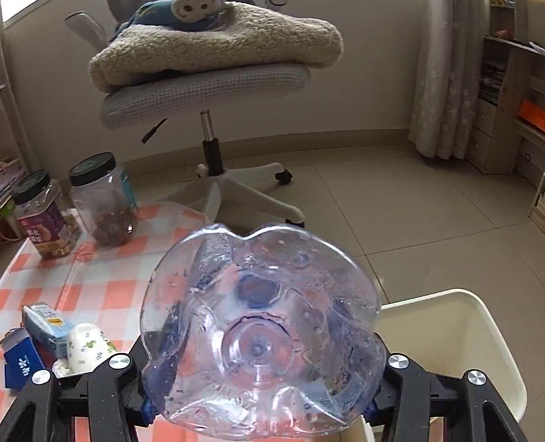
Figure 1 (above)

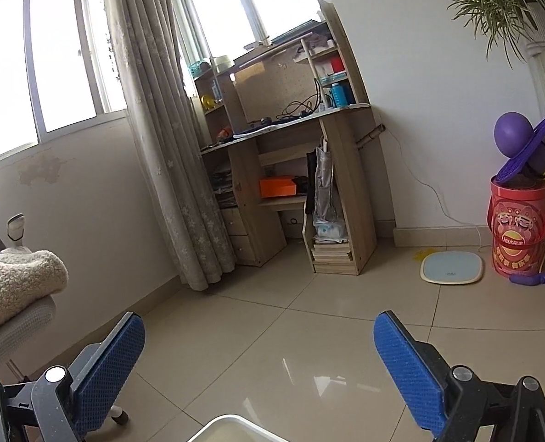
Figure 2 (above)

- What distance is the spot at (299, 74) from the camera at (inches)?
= 55.8
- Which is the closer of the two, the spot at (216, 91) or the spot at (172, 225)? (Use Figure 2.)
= spot at (172, 225)
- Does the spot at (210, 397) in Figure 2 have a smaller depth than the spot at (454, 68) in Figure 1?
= Yep.
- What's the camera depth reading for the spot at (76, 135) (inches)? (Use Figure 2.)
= 46.3
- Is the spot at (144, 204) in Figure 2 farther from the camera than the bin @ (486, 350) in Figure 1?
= Yep.
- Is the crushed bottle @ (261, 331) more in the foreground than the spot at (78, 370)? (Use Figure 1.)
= Yep.
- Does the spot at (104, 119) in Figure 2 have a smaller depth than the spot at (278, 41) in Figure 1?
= Nope.
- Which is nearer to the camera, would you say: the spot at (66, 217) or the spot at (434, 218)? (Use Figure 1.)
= spot at (66, 217)
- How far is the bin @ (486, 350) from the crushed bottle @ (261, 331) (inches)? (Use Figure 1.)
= 15.9
